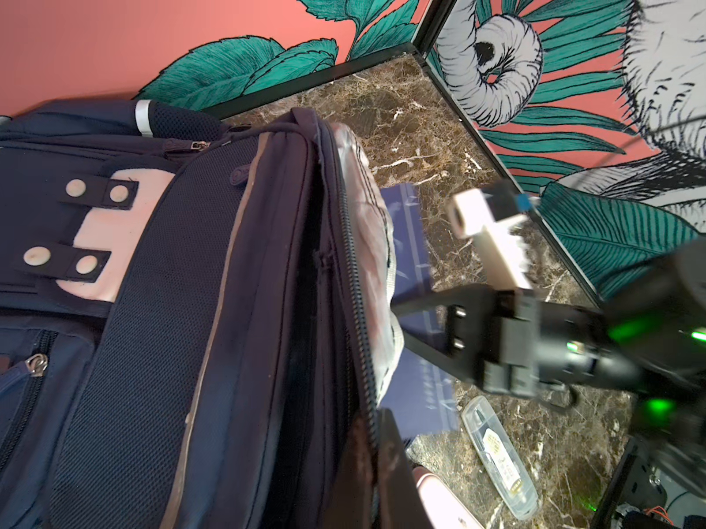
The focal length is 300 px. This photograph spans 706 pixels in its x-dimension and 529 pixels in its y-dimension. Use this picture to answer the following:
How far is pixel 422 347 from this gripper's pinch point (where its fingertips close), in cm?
12.6

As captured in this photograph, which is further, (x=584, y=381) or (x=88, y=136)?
(x=88, y=136)

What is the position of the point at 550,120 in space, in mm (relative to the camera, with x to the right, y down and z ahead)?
(346, -235, 487)

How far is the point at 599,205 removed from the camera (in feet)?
1.608

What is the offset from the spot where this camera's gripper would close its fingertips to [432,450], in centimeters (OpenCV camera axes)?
(9.2, 16.4, 26.9)

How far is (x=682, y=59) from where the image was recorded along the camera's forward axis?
33.4cm

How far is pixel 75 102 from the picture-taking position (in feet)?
1.055

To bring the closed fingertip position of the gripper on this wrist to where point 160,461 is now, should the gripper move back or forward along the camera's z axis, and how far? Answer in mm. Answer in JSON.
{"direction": "forward", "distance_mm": 50}

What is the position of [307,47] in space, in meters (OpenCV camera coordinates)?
(-0.068, -0.310, 0.450)

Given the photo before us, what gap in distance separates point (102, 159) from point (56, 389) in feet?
0.603

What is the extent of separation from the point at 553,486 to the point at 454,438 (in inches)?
6.37

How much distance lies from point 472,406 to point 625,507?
25.3 centimetres

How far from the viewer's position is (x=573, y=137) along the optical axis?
0.471 meters

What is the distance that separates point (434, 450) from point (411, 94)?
52.3cm

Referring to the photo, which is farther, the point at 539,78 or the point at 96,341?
the point at 539,78

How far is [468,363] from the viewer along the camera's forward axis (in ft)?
0.673

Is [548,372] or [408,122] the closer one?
[548,372]

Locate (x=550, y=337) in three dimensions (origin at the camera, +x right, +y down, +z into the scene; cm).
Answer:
(13.9, 4.7, 20.0)

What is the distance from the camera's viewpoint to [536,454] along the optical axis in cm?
39.8

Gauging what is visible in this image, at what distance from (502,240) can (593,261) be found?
1.607 feet

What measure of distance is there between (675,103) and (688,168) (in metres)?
0.088

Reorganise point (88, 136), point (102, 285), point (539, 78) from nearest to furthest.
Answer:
point (102, 285) → point (88, 136) → point (539, 78)

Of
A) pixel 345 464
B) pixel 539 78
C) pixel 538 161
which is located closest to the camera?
pixel 345 464

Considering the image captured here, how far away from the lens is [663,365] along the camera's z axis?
0.537 feet

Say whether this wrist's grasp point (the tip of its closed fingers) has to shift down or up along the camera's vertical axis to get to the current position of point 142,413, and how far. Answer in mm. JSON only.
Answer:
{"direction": "down", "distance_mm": 21}

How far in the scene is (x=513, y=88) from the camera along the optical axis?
1.677ft

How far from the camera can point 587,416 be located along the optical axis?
17.16 inches
